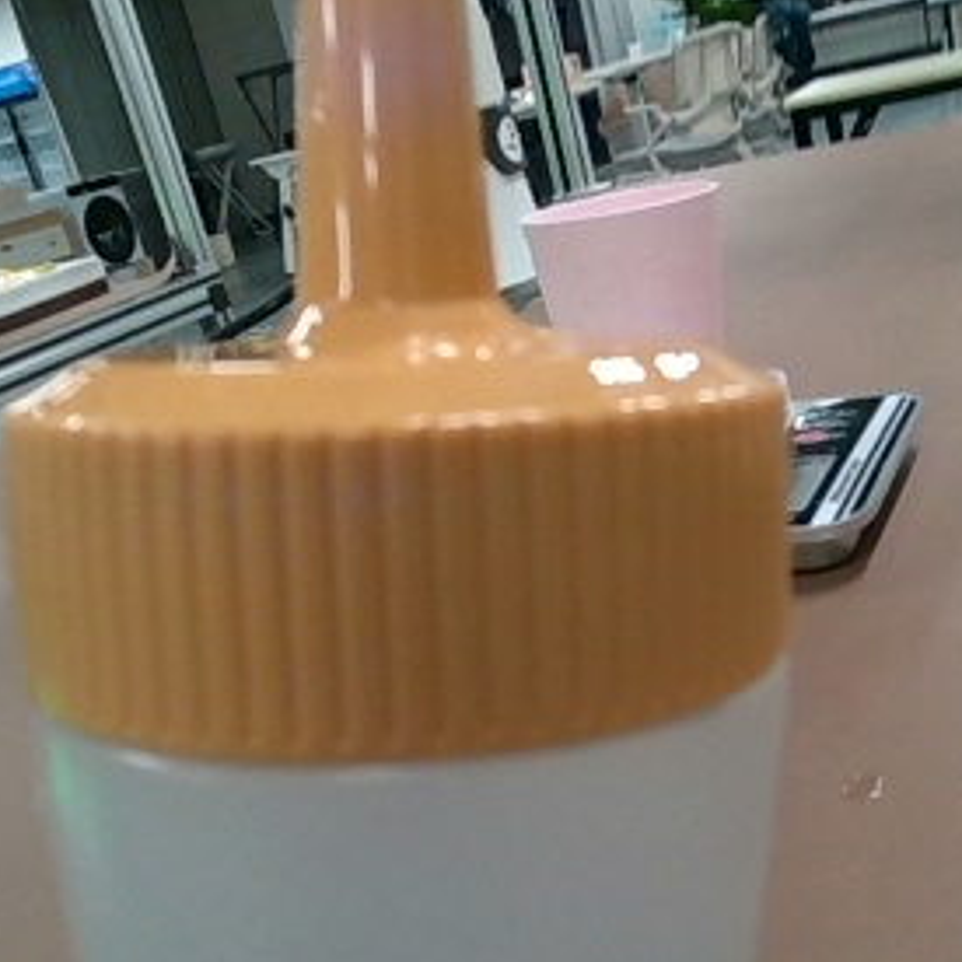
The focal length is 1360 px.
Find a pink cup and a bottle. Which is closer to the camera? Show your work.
Pink cup: at (624, 257), depth: about 49.4 cm
Bottle: at (404, 606), depth: about 8.3 cm
Compare the depths: 8.3 < 49.4
Answer: bottle
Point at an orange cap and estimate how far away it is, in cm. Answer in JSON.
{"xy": [428, 529], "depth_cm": 8.2}
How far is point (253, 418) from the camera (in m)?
0.082
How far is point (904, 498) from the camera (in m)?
0.499
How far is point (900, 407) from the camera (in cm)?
53.6
